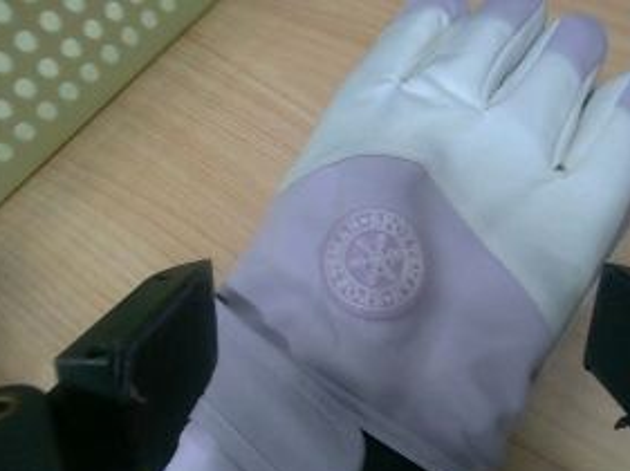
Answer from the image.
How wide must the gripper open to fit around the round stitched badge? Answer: 1.1 inches.
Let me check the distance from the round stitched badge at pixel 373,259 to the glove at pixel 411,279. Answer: 0.5 inches.
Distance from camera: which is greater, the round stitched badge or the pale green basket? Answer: The pale green basket.
